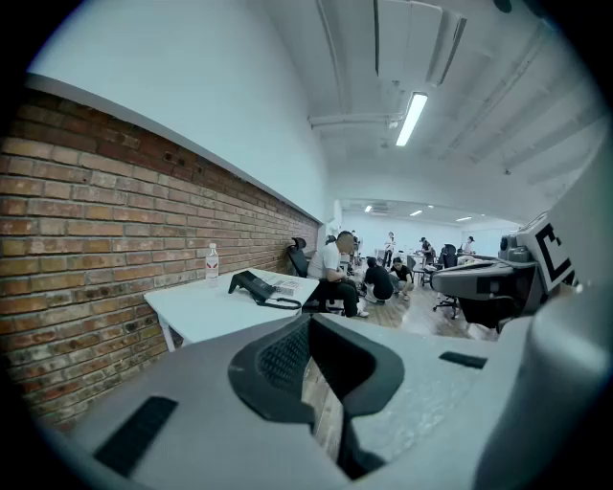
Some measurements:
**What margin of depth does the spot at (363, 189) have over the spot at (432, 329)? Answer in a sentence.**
From the camera, the spot at (363, 189) is more distant than the spot at (432, 329) by 1.80 m.

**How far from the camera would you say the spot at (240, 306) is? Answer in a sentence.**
Measured from the camera, the spot at (240, 306) is 0.53 m away.

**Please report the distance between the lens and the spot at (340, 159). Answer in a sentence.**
From the viewpoint of this photo, the spot at (340, 159) is 3.25 m away.

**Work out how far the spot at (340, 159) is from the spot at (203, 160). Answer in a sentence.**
The estimated distance from the spot at (203, 160) to the spot at (340, 159) is 3.36 m.

